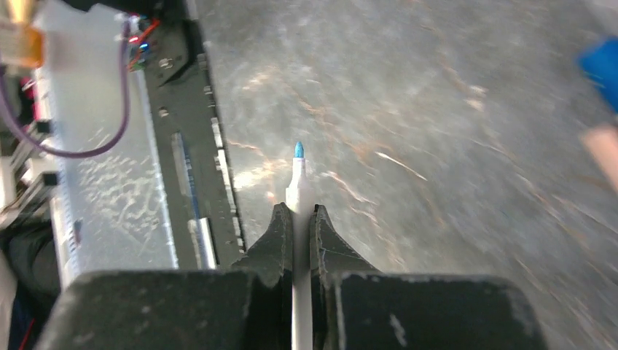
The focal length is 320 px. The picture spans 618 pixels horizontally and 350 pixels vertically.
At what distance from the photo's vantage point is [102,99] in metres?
0.468

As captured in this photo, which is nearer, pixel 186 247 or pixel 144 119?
pixel 186 247

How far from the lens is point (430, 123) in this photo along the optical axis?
0.604ft

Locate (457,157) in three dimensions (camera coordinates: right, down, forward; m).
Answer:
(0.084, -0.011, 0.176)

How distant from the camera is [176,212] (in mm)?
353

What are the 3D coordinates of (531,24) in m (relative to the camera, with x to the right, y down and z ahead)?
(0.110, -0.074, 0.152)

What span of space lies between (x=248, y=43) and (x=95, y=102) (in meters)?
0.348

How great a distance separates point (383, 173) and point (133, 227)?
0.364m

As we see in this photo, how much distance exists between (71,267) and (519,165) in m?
0.726

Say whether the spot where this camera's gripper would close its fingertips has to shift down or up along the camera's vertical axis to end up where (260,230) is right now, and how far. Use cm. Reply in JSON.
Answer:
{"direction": "down", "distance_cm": 3.1}

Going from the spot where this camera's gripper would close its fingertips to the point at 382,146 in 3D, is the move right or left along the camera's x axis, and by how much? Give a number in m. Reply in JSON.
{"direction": "right", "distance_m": 0.050}

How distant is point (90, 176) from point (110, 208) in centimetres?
8.8

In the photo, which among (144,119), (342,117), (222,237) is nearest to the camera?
(342,117)

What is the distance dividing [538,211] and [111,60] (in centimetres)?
52.1

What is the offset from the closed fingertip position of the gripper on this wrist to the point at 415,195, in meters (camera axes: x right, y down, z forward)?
(0.067, -0.005, 0.042)

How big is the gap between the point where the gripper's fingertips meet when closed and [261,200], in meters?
0.129

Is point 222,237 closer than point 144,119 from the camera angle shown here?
Yes

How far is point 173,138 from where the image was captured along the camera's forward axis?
0.349m

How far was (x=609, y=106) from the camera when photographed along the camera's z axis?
0.450 feet

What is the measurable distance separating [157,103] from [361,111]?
26.7 cm

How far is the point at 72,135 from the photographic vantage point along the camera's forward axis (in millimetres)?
556

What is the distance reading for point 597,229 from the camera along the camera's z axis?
5.57 inches

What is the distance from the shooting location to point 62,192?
602mm

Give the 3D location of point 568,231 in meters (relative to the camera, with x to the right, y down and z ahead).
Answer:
(0.124, 0.026, 0.148)

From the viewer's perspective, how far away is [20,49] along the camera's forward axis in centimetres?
56.3

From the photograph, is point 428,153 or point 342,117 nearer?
point 428,153

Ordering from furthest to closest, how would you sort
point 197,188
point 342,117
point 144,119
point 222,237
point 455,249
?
1. point 144,119
2. point 197,188
3. point 222,237
4. point 342,117
5. point 455,249
